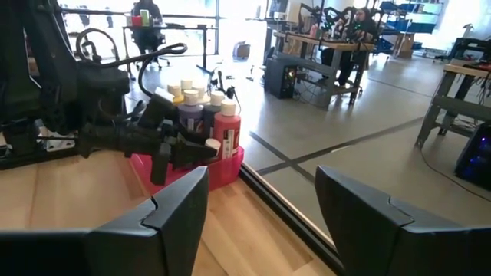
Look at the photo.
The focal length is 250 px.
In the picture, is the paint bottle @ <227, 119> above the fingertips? Yes.
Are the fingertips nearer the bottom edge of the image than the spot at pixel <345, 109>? Yes.
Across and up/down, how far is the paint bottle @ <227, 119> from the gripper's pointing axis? 4.1cm left; 7.5cm down.
